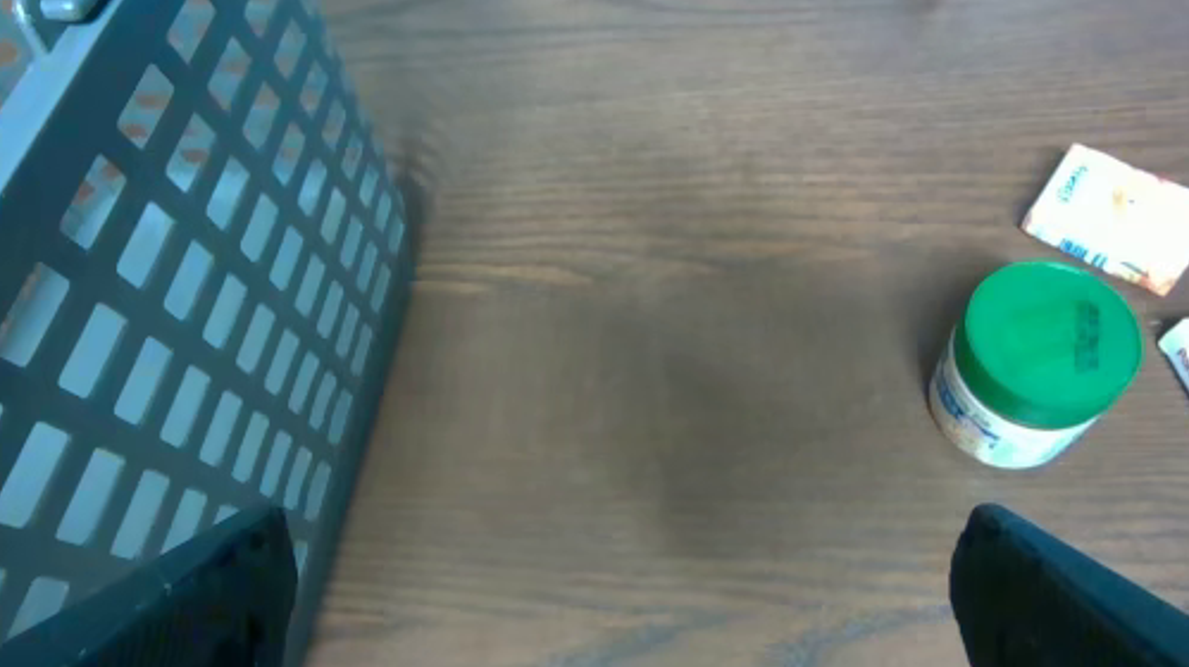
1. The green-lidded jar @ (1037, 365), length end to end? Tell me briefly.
About 96 mm, I think.
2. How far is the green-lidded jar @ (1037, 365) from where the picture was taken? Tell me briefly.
It's roughly 303 mm from the lens.
